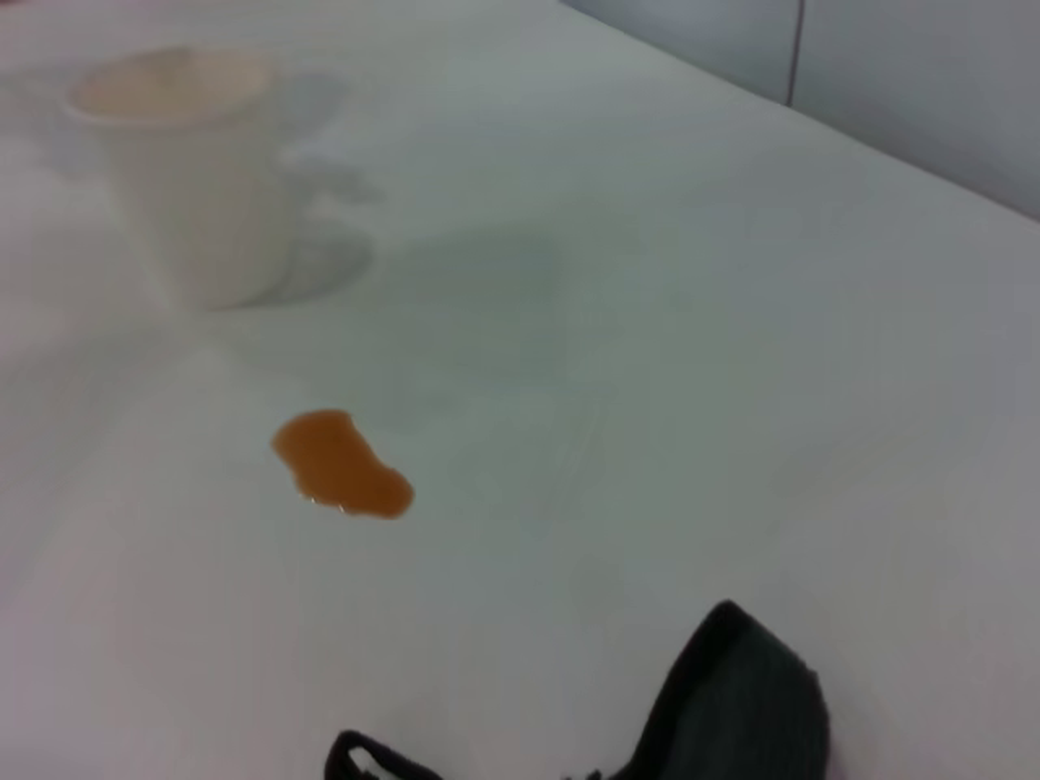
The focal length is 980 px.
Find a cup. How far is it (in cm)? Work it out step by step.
Pixel: (187, 171)
Edge pixels: (123, 210), (277, 129)
Apparent size = √((277 − 123)² + (210 − 129)²) = 174 px
True size ≈ 6.3 cm
Depth = focal length × true size / apparent size = 980 × 6.3 / 174 = 35.5 cm
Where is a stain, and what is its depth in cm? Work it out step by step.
Pixel: (342, 463)
Edge pixels: (309, 500), (370, 445)
Apparent size = √((370 − 309)² + (500 − 445)²) = 82 px
True size ≈ 2.7 cm
Depth = focal length × true size / apparent size = 980 × 2.7 / 82 = 32.3 cm
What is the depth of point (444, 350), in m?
0.362
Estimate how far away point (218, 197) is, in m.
0.357
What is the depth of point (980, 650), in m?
0.254
